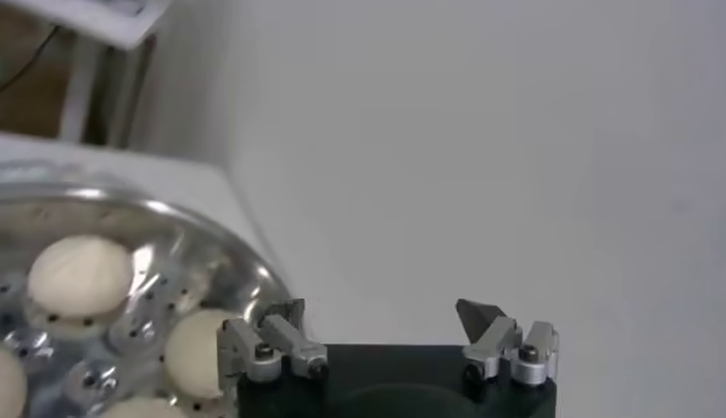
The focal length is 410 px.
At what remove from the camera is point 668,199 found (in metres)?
0.351

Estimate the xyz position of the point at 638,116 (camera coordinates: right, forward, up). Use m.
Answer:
(0.255, 0.371, 0.085)

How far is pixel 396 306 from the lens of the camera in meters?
0.559

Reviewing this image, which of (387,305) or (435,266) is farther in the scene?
(387,305)

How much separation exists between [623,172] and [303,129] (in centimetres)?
55.2

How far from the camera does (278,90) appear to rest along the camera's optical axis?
2.804 ft

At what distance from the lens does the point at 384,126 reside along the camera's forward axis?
2.002 feet

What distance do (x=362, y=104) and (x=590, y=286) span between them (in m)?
0.426

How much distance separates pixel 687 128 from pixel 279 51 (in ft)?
2.407

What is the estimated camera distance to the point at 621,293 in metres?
0.368

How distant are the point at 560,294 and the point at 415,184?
231mm

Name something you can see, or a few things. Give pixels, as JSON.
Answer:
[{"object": "steamer", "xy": [202, 247]}, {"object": "baozi", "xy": [81, 273]}]

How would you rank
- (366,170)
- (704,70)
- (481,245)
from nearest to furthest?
(704,70) → (481,245) → (366,170)

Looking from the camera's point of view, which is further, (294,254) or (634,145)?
(294,254)

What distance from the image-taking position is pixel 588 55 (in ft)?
1.334

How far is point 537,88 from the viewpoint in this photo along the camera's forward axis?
0.438 metres

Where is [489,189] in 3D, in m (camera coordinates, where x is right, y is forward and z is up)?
(0.146, 0.468, 0.022)

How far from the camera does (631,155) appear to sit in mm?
373
